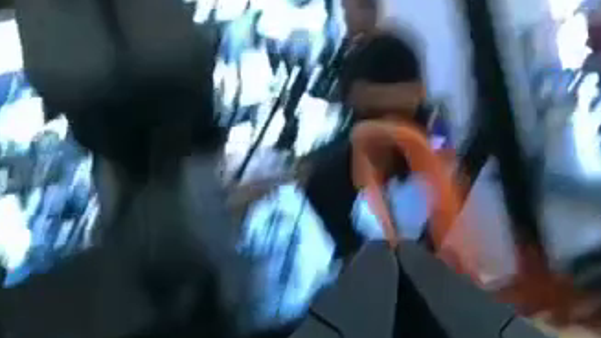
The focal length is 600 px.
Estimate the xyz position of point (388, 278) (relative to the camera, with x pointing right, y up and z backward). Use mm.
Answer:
(13, -16, -85)

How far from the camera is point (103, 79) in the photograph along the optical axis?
20.6 centimetres

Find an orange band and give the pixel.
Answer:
[405, 173]

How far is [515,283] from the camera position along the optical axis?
2.170ft

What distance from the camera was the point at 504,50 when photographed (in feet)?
1.987

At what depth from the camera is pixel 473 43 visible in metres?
0.606

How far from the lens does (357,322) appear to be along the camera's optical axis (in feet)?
0.235

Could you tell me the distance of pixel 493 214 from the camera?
2.130ft

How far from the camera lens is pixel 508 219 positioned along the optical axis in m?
0.647

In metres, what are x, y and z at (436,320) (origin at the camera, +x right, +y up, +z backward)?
(0.017, -0.019, -0.073)

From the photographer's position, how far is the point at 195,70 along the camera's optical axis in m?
0.218
